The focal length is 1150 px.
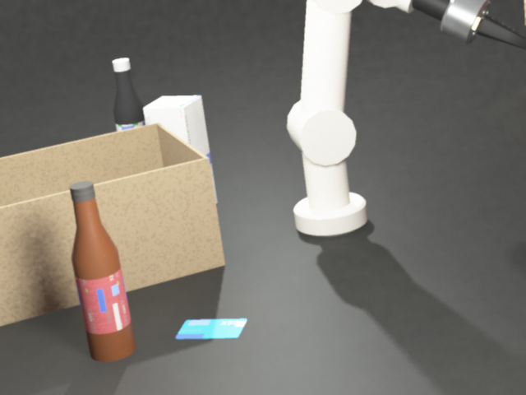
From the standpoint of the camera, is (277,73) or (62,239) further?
(277,73)

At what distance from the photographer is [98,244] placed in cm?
143.2

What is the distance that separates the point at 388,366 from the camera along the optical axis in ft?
4.478

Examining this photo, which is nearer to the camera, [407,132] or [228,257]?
[228,257]

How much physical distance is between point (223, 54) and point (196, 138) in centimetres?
129.2

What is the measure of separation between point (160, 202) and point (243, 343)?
29.3 cm

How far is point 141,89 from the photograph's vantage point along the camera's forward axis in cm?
291.7

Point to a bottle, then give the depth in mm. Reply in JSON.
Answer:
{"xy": [99, 281], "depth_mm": 1438}

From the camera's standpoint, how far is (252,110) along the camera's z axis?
257.2 cm

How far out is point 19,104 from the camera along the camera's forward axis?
2931mm

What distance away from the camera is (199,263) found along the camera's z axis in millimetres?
1716

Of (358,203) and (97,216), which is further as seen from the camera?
(358,203)

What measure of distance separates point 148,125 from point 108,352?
0.534 m

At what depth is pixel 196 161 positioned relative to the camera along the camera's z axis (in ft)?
5.483

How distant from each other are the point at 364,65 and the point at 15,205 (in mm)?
1431

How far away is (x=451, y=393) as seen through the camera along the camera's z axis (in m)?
1.286

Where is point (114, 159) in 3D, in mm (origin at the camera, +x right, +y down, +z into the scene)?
(-245, -63, 1893)

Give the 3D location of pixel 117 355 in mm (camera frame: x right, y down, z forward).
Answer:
(-187, 202, 1473)
